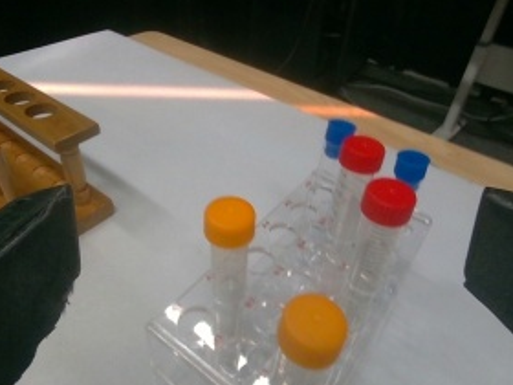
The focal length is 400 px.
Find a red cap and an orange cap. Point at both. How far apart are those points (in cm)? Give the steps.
Red cap: at (389, 200), depth ≈ 16.1 cm
Orange cap: at (312, 323), depth ≈ 12.3 cm
Gap across the image ≈ 5.3 cm
Depth gap = 16.1 - 12.3 = 3.8 cm
Straight-line distance = √(gap across the image² + depth gap²) = √(5.3² + 3.8²) = 6.5 cm
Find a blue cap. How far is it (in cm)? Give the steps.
Location: (413, 162)
Opposite edges: (397, 159), (425, 173)
Apparent size = √((425 - 397)² + (173 - 159)²) = 31 px
Physical size ≈ 1.5 cm
Depth = focal length × physical size / apparent size = 400 × 1.5 / 31 = 19.4 cm
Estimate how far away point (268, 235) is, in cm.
22.5
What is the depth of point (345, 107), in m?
0.542
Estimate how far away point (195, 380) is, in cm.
17.0
